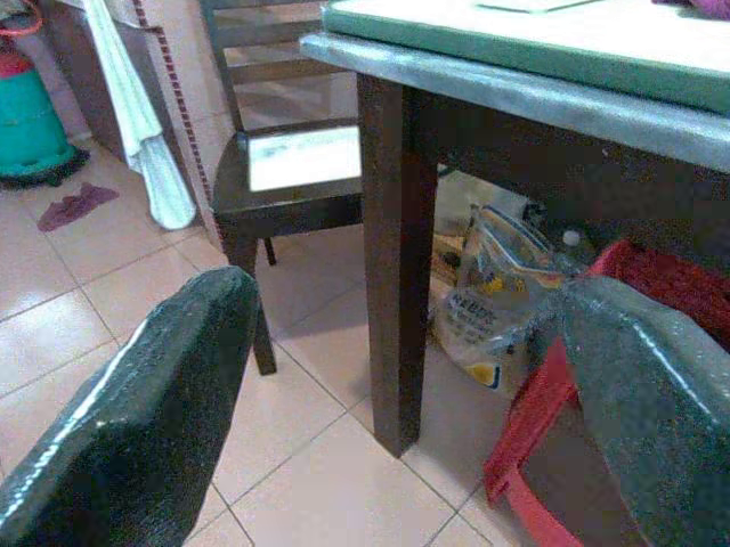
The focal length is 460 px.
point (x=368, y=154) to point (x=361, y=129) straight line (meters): 0.027
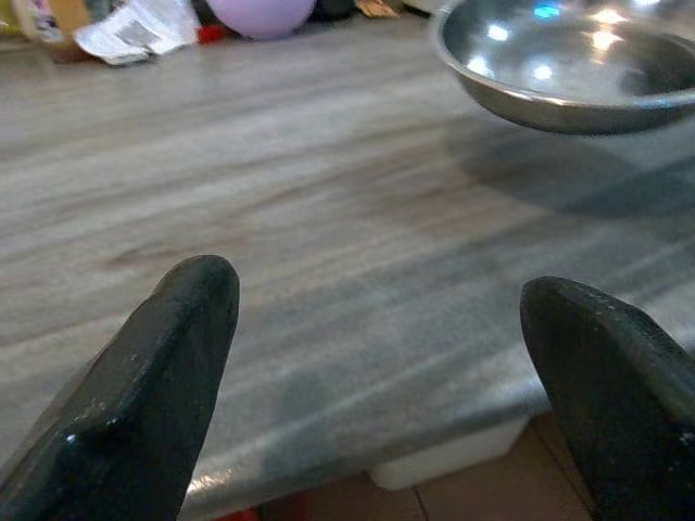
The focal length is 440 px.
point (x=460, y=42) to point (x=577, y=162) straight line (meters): 0.097
